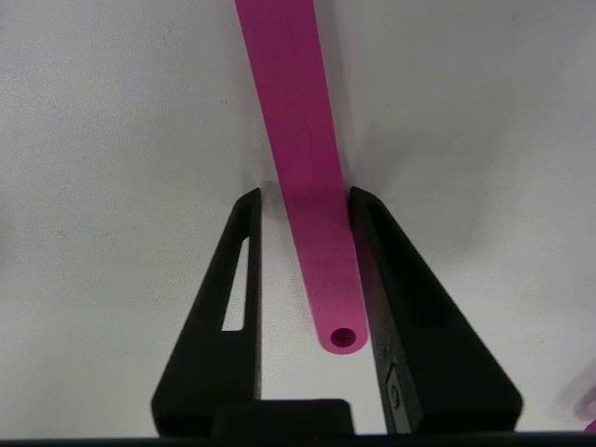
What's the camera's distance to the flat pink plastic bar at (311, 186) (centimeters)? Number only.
11.2
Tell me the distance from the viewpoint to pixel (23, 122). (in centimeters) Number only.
11.3
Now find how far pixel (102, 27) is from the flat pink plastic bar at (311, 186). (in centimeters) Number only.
7.0
